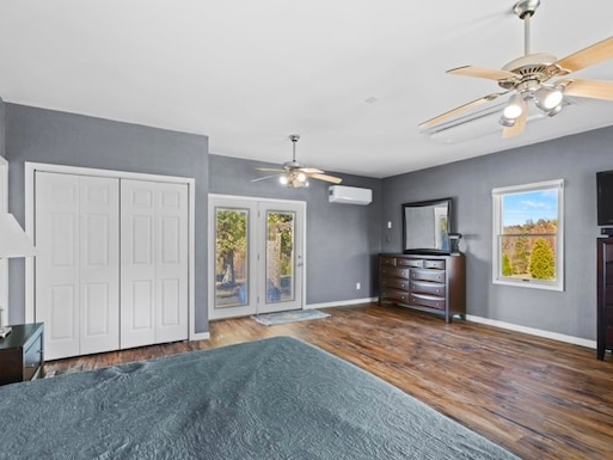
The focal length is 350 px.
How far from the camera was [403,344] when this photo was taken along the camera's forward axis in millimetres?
3929

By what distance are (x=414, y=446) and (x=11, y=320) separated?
3.84 m

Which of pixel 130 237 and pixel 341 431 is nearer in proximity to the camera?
pixel 341 431

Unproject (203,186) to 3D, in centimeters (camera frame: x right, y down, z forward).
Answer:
(-119, -50, 418)

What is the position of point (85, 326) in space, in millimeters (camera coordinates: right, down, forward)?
(-2209, 973, 3597)

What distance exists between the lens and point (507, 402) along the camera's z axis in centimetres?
250

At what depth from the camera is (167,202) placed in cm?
399

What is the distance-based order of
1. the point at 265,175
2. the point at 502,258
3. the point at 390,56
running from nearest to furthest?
1. the point at 390,56
2. the point at 502,258
3. the point at 265,175

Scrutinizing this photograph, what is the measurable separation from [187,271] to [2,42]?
248 cm

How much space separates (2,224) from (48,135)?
1.56 metres

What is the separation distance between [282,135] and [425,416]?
3.67 m

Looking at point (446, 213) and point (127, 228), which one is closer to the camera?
point (127, 228)

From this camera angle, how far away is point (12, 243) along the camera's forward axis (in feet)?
7.44

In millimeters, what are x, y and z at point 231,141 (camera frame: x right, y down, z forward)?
(-945, -1118, 4522)

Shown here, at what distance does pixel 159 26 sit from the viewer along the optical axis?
2.14m

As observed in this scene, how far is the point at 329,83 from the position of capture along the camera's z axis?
2832 millimetres

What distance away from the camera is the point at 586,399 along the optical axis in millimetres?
2506

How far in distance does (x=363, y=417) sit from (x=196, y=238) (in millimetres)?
3439

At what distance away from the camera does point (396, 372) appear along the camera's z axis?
312cm

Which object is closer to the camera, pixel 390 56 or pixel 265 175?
pixel 390 56

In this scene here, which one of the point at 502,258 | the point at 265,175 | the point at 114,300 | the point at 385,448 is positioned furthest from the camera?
the point at 265,175

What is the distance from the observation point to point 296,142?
456cm

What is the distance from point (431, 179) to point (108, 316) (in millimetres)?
4928
